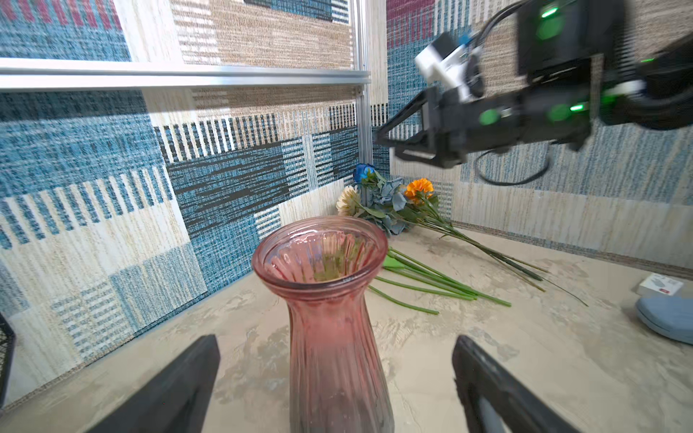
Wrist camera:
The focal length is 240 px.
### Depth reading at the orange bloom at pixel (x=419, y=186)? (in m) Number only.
0.602

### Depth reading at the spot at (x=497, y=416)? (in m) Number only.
0.079

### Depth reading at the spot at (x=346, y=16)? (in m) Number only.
0.672

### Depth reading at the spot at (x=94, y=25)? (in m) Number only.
0.339

